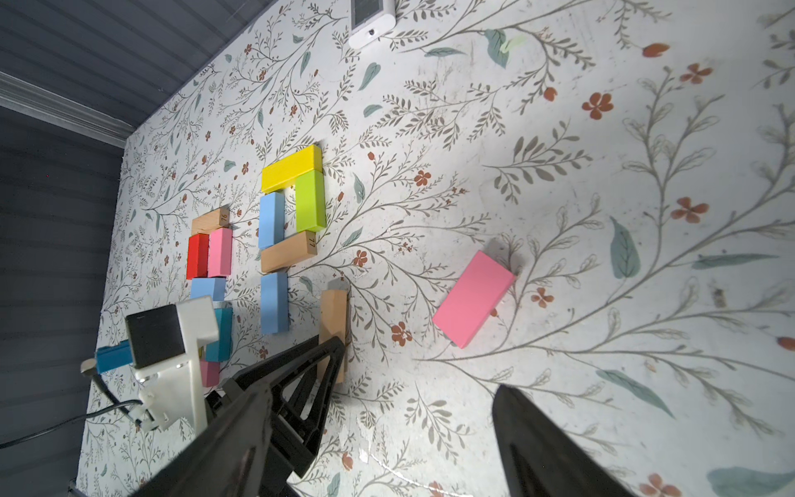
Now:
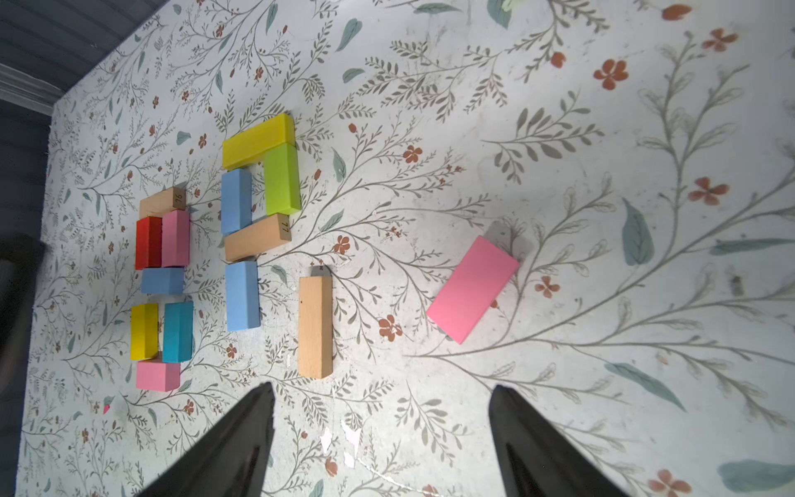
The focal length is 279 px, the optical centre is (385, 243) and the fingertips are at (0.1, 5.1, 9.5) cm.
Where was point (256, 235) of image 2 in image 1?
[287, 250]
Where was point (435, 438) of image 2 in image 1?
[440, 437]
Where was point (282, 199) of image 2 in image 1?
[309, 218]
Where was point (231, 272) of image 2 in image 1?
[265, 282]
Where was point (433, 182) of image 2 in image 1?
[440, 202]
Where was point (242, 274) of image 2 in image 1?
[275, 284]
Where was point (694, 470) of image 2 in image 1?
[683, 476]
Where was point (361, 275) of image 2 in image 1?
[376, 286]
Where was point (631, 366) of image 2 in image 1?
[621, 373]
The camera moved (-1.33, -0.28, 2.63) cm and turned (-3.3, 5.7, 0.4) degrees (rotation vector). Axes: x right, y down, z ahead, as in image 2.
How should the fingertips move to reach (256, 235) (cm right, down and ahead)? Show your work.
In image 1: (287, 250)
Lens distortion: small
Without the rotation = (287, 250) rotated by (3.3, -5.7, -0.4) degrees = (255, 235)
Disparity in x = 255 - 256 = -1 px, too small to triangulate
Estimated depth ≈ 26.5 cm
Right of the camera = (x - centre x) · depth / focal length = (256 - 385) · 26.5 / 279 = -12.3 cm
Down from the camera = (y - centre y) · depth / focal length = (235 - 243) · 26.5 / 279 = -0.8 cm
From the fingertips = (right, down, depth) - fingertips = (-12.3, -0.8, 26.5) - (0.1, 5.1, 9.5) = (-12.4, -5.9, 17.0) cm
Would the fingertips close on that exact spot? no
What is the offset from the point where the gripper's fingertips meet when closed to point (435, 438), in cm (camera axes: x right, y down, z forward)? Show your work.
In image 1: (440, 437)
Lens distortion: small
Without the rotation = (440, 437) rotated by (3.3, -5.7, -0.4) degrees = (411, 411)
Disparity in y = 411 - 438 = -27 px
Pixels from centre = 411 - 243 = 168 px
Depth = (focal length · move down - pixels from centre · move ahead) / disparity = (279 · (-0.28) - 168 · 2.63) / (-27) = (-78.12 - 441.84) / (-27) = -519.96 / (-27) = 19.3 cm
Right of the camera ≈ 3.5 cm
Down from the camera ≈ 12.6 cm
From the fingertips = (right, down, depth) - fingertips = (3.5, 12.6, 19.3) - (0.1, 5.1, 9.5) = (3.4, 7.5, 9.8) cm
Would the fingertips close on that exact spot? no
